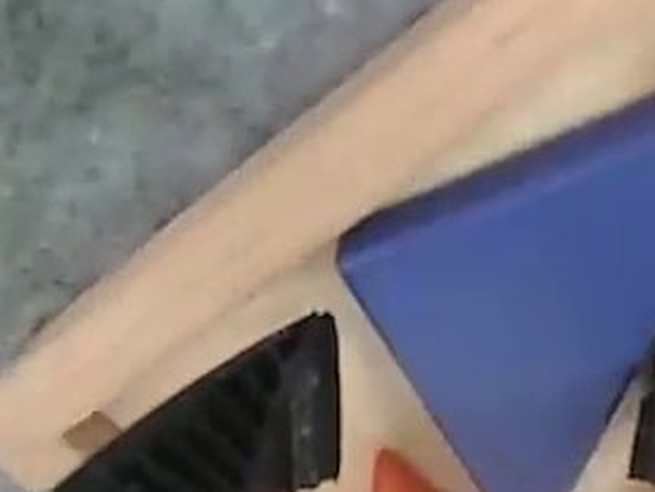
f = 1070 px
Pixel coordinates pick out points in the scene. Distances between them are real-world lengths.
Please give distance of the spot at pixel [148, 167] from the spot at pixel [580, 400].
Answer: about 57 mm
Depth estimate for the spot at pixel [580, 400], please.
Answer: about 127 mm
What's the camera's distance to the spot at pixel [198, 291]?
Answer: about 123 mm
